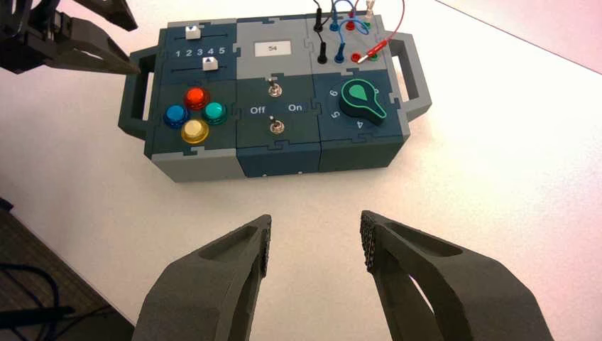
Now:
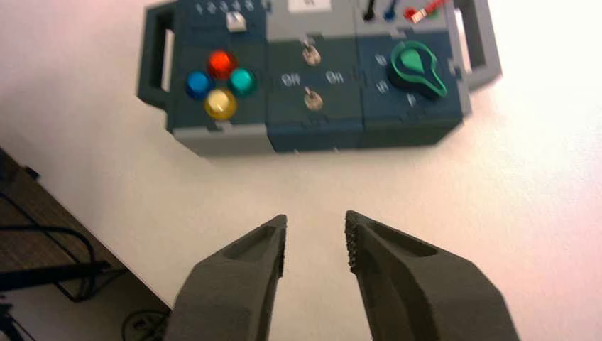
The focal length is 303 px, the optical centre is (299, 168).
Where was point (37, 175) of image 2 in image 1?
[12, 207]
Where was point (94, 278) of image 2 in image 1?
[54, 325]
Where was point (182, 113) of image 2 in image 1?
[160, 138]
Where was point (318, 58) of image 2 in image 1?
[280, 92]
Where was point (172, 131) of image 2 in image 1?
[150, 155]
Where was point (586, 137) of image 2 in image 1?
[512, 157]
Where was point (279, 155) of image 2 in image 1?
[249, 181]
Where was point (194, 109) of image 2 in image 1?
[171, 136]
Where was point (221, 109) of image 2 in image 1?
[196, 135]
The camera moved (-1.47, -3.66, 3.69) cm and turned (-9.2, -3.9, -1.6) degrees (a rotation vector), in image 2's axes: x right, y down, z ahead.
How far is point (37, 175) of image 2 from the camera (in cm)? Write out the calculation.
Same point in image 1: (12, 207)
Lens distortion: small
Corrected for the turn = (12, 207) rotated by (9.2, 3.9, 1.6) degrees = (50, 150)
Shift in y = 150 - 175 = -25 px
Pixels from centre = 150 - 168 = -18 px
Depth = (focal length * move down - pixels from centre * move ahead) / shift = (303 * (-3.66) - (-18) * 3.69) / (-25) = (-1108.98 - (-66.42)) / (-25) = -1042.56 / (-25) = 41.7 cm
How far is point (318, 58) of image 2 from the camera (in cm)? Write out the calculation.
Same point in image 1: (280, 92)
Lens distortion: small
Corrected for the turn = (280, 92) rotated by (9.2, 3.9, 1.6) degrees = (303, 38)
Shift in y = 38 - 58 = -20 px
Pixels from centre = 38 - 168 = -130 px
Depth = (focal length * move down - pixels from centre * move ahead) / shift = (303 * (-3.66) - (-130) * 3.69) / (-20) = (-1108.98 - (-479.7)) / (-20) = -629.28 / (-20) = 31.5 cm
